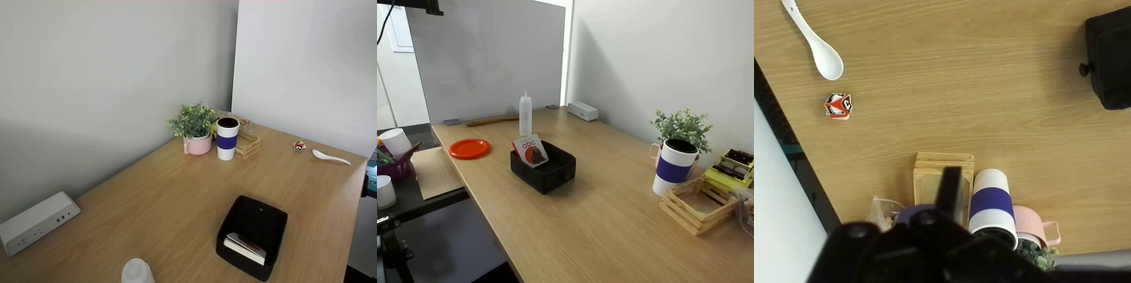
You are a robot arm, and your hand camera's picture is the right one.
- Give me the range from the camera to the wood-grain table at pixel (987, 47).
- It's roughly 64.1 centimetres from the lens.
- How far is the spoon at pixel (817, 47) from me, looking through this camera?
- That's 66.6 centimetres.
- Can you tell how far the spot at (967, 4) is from the camera?
- I'd say 60.1 centimetres.
- Which sits in front relative to the camera, the black box at pixel (1124, 61) or the spot at (797, 91)?
- It's the black box at pixel (1124, 61).
- Between the black box at pixel (1124, 61) and the wood-grain table at pixel (987, 47), what's the distance?
- Looks like 23.4 centimetres.
- Q: distance between the spoon at pixel (817, 47) and the spot at (1077, 9)?
- Roughly 42.3 centimetres.
- Which sits in front relative to the camera, the spot at (1019, 0) or the spot at (1025, 220)?
- The spot at (1019, 0) sits closer.
- Is the spot at (1077, 9) further away from the camera than the spot at (775, 84)? Yes or no?
- no
